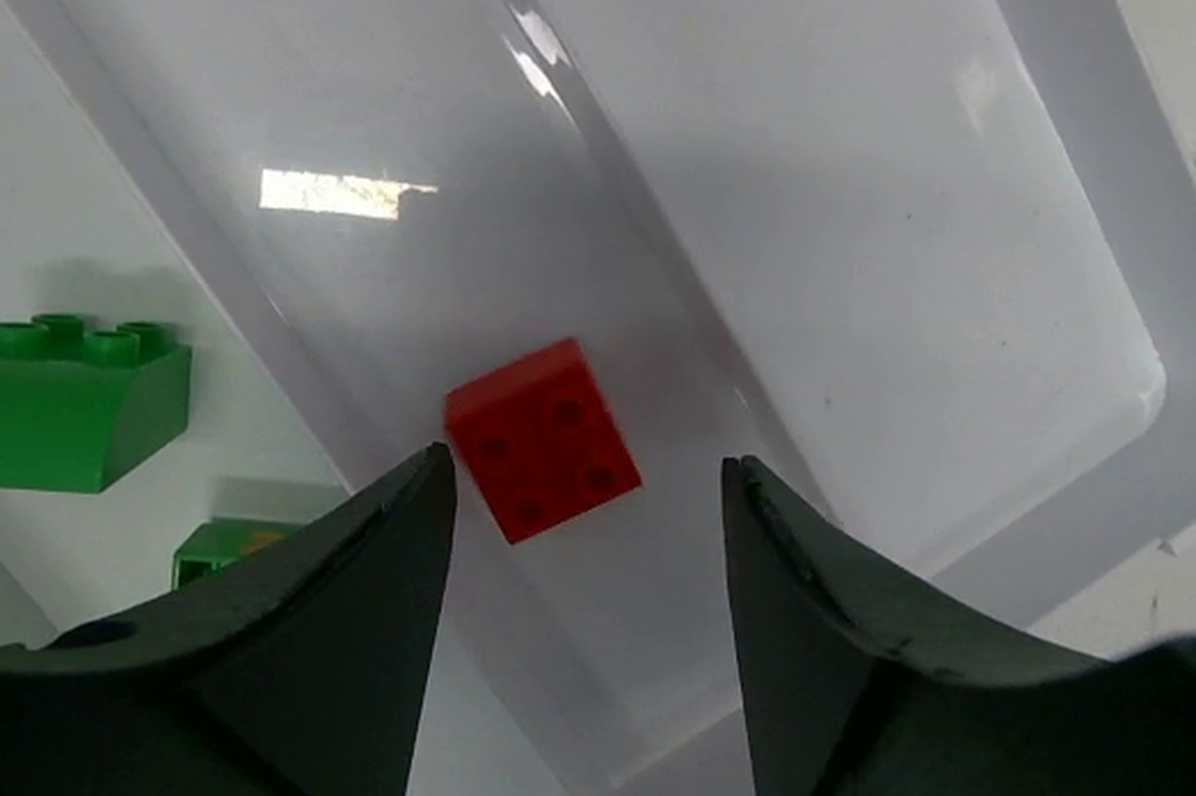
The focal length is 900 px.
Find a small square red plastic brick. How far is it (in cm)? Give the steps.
Pixel: (543, 440)
Opposite edges: (468, 475), (609, 408)
Size in pixels = √((609 − 468)² + (475 − 408)²) = 156 px
True size ≈ 3.1 cm
Depth = focal length × true size / size in pixels = 900 × 3.1 / 156 = 17.9 cm
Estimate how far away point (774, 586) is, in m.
0.10
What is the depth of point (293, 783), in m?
0.08
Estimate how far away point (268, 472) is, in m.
0.20
